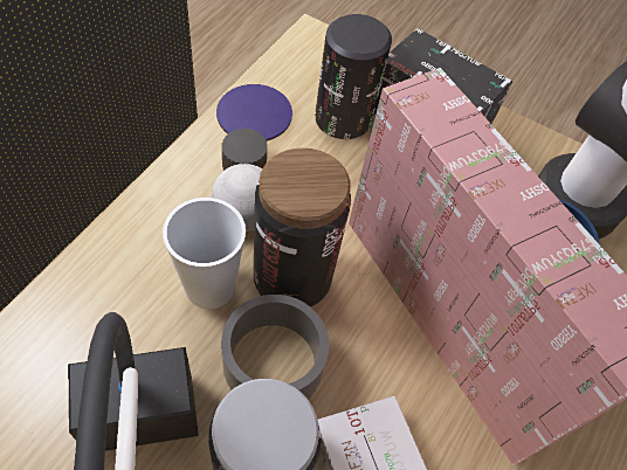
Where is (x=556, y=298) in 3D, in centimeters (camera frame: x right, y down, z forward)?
(15.4, 4.1, 41.2)

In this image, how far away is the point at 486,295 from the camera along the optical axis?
18.93 inches

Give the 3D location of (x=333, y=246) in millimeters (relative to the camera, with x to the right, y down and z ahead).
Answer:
(16, 9, 520)

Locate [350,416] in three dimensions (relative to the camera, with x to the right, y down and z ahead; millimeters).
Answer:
(30, 151, 518)

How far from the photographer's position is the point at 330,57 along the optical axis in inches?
25.13

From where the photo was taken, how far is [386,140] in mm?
528

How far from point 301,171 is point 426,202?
10.2cm

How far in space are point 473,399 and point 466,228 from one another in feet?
0.573

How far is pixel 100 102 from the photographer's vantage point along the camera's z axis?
89.1 centimetres

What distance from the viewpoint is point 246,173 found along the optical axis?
23.62 inches

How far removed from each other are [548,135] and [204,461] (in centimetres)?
52.8

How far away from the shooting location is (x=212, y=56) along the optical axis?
5.611 ft

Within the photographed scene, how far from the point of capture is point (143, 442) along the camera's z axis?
0.508 metres

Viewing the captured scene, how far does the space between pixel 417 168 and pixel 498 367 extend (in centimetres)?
16.8

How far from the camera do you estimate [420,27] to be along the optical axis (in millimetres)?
1844

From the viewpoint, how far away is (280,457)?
422mm
